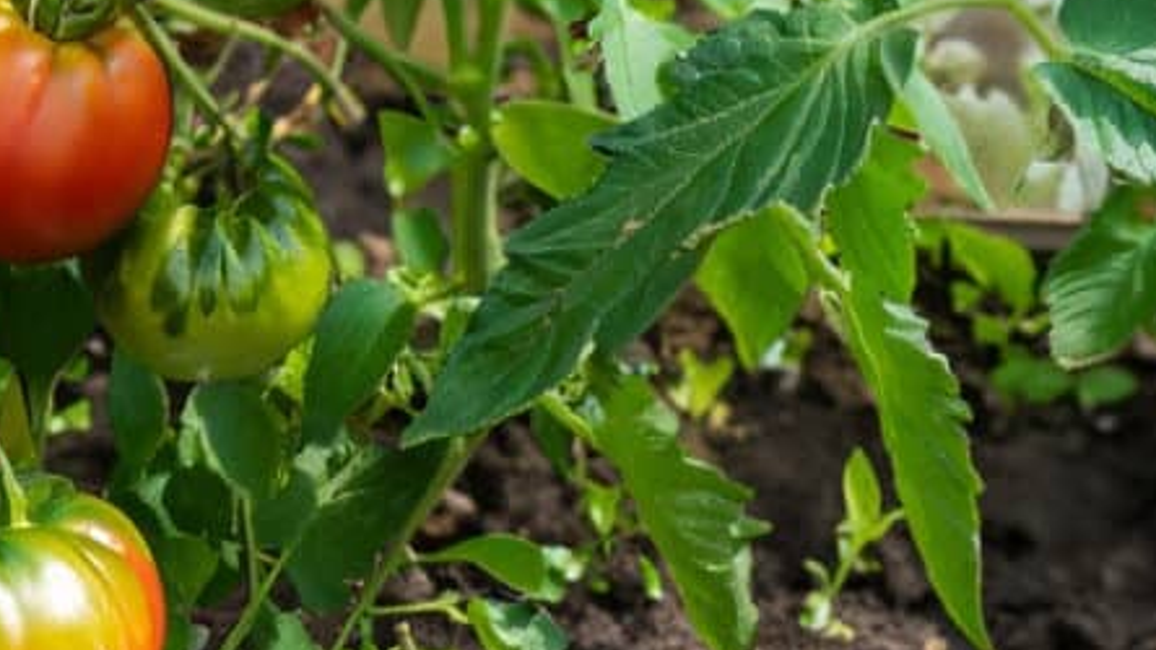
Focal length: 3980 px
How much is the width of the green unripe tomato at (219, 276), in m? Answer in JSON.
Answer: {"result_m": 0.059}
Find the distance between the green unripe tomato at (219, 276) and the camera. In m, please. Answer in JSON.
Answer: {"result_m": 0.980}
